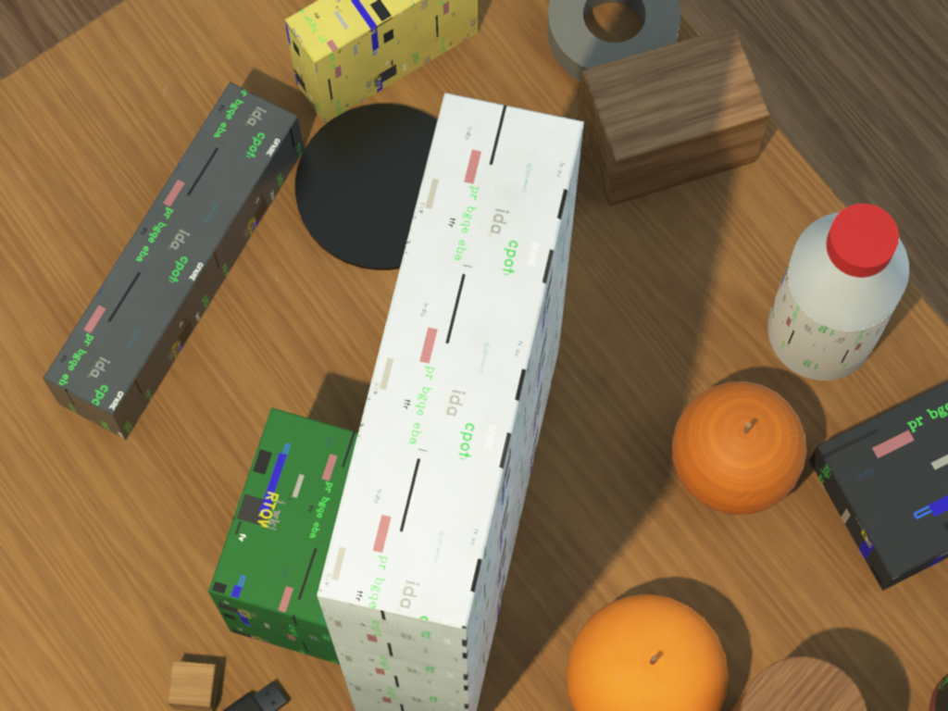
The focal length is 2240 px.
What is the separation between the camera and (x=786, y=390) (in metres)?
1.095

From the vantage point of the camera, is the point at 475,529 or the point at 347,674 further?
the point at 347,674

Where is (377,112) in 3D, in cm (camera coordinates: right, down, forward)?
(-4.9, -12.3, 113.7)

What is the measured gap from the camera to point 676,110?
107.6cm

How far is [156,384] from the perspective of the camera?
1091 mm

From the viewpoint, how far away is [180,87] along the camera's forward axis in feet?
3.758

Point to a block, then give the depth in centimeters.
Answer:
[671,115], 107.5 centimeters

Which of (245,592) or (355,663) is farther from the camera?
(245,592)

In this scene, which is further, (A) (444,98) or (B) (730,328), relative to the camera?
(B) (730,328)

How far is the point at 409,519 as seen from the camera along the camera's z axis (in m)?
0.792

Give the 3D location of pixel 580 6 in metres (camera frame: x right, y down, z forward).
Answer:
(0.054, -0.177, 1.138)

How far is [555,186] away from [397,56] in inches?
12.20

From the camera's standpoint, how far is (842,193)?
78.95 inches

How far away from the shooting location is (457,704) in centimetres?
94.5

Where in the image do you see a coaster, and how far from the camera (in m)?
(365, 182), 1.125 m

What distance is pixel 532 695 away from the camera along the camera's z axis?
1049 millimetres

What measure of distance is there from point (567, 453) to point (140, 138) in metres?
0.271

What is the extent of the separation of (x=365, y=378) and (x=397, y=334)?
0.937 feet

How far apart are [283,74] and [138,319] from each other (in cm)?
16.5
